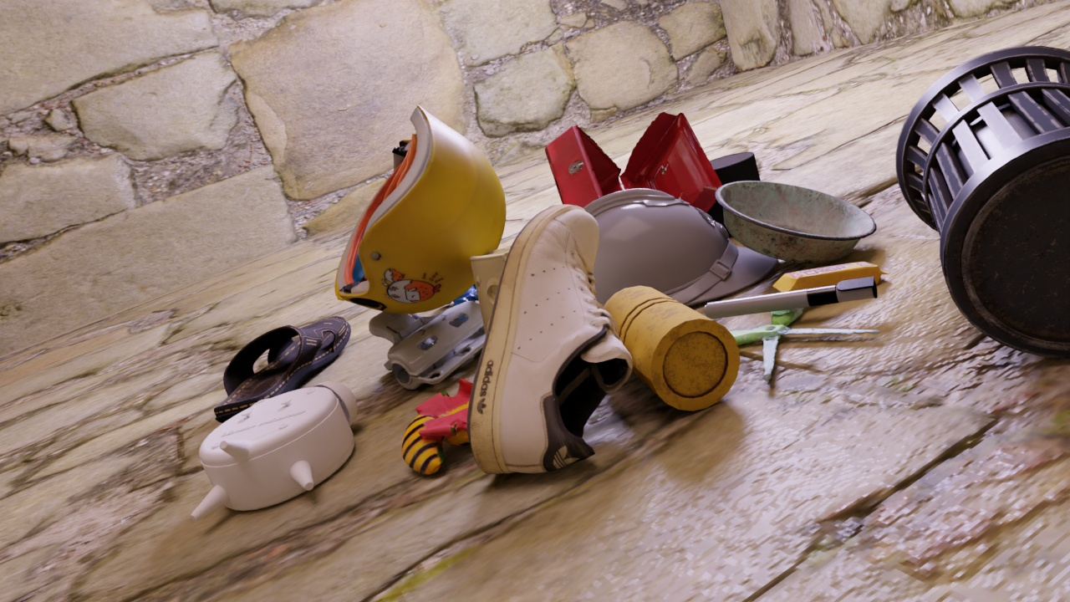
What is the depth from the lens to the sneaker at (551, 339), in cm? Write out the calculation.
Opposite edges: (581, 207), (517, 472)
True span parallel to the image plane ≈ 20.9 cm
Span in the image = √((581 - 517)² + (472 - 207)²) = 273 px
Focal length ≈ 770 px
Depth = focal length · true span / span in the image = 770 · 20.9 / 273 = 58.9 cm
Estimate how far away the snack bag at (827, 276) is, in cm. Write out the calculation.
Opposite edges: (776, 281), (881, 271)
True span parallel to the image plane ≈ 9.3 cm
Span in the image = √((881 - 776)² + (281 - 271)²) = 105 px
Depth = focal length · true span / span in the image = 770 · 9.3 / 105 = 68.2 cm
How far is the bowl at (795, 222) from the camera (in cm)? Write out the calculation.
Opposite edges: (715, 192), (873, 232)
True span parallel to the image plane ≈ 16.5 cm
Span in the image = √((873 - 715)² + (232 - 192)²) = 163 px
Depth = focal length · true span / span in the image = 770 · 16.5 / 163 = 77.9 cm
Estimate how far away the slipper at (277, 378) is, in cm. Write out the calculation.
Opposite edges: (224, 387), (350, 329)
True span parallel to the image plane ≈ 17.5 cm
Span in the image = √((350 - 224)² + (387 - 329)²) = 139 px
Depth = focal length · true span / span in the image = 770 · 17.5 / 139 = 96.9 cm
